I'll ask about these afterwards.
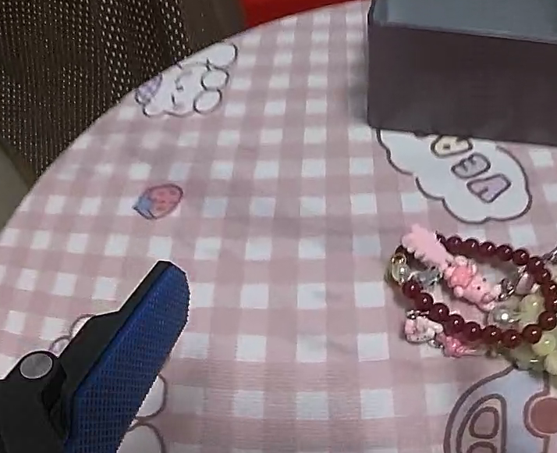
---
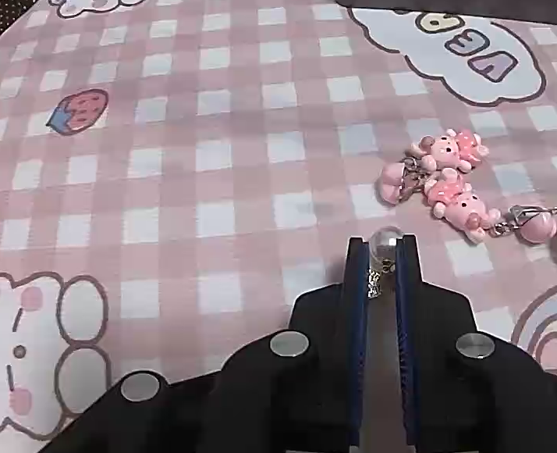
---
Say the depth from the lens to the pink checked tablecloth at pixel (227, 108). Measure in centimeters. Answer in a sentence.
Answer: The camera's distance to the pink checked tablecloth at pixel (227, 108) comes out to 17.2 centimetres.
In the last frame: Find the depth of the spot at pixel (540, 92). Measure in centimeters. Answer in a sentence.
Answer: The spot at pixel (540, 92) is at a depth of 16.6 centimetres.
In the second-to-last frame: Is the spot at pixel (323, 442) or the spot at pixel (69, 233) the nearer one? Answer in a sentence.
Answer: The spot at pixel (323, 442) and the spot at pixel (69, 233) differ in depth, and the closer of them is the spot at pixel (323, 442).
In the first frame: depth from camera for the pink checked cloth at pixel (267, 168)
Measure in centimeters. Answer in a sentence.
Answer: Measured from the camera, the pink checked cloth at pixel (267, 168) is 25.3 centimetres away.
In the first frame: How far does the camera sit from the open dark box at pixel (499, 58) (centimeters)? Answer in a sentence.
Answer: The distance between the lens and the open dark box at pixel (499, 58) is 20.0 centimetres.
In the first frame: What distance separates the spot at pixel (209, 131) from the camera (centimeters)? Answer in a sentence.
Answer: The camera sees the spot at pixel (209, 131) at a depth of 27.6 centimetres.
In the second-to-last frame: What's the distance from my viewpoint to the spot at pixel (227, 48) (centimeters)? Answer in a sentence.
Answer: Seen from the camera, the spot at pixel (227, 48) lies at a depth of 32.4 centimetres.
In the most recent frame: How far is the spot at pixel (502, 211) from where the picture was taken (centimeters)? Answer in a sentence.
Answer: The spot at pixel (502, 211) is at a depth of 14.3 centimetres.
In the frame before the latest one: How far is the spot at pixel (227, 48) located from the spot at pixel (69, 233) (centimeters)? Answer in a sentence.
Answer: The actual distance between the spot at pixel (227, 48) and the spot at pixel (69, 233) is close to 17.0 centimetres.
